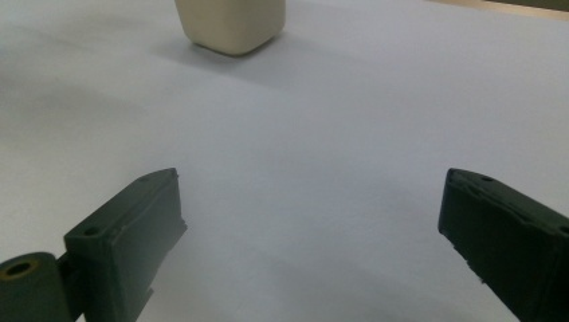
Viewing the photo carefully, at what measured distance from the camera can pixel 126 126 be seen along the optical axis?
201 mm

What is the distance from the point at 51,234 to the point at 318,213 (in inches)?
5.29

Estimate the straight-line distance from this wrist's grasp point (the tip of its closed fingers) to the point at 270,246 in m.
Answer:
0.04

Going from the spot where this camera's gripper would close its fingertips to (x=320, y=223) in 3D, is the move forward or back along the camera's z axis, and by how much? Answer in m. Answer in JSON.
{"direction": "forward", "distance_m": 0.032}

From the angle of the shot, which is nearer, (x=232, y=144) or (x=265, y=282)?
(x=265, y=282)

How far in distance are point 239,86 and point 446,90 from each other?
0.518 ft

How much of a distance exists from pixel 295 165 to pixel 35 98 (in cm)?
21.8

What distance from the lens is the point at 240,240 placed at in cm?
13.9

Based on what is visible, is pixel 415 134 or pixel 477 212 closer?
pixel 477 212

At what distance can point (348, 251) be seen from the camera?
134 mm

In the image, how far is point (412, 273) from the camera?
0.414ft

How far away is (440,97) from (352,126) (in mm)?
77

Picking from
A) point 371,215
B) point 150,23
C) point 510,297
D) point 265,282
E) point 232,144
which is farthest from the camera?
point 150,23

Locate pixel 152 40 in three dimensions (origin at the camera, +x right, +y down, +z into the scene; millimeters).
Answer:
(-133, -121, 292)

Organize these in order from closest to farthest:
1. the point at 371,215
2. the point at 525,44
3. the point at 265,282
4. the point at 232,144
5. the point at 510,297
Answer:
the point at 510,297 → the point at 265,282 → the point at 371,215 → the point at 232,144 → the point at 525,44

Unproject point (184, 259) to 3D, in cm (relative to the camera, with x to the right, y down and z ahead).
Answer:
(-4.6, 4.6, 13.4)

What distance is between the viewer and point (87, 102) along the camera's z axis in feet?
0.73

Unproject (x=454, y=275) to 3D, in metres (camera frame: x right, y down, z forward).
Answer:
(0.073, 0.050, 0.125)

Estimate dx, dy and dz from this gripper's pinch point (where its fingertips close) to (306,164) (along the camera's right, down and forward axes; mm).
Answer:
(4, -4, 59)

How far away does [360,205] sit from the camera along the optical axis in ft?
0.49

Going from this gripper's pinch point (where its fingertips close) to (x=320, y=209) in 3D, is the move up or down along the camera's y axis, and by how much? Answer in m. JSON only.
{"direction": "down", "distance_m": 0.019}

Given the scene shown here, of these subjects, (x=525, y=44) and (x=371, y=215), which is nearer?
(x=371, y=215)

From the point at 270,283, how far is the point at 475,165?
133 millimetres

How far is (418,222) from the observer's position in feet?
0.47

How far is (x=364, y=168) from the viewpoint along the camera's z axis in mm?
168

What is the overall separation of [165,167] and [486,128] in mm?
205

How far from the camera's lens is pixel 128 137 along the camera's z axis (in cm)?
19.3
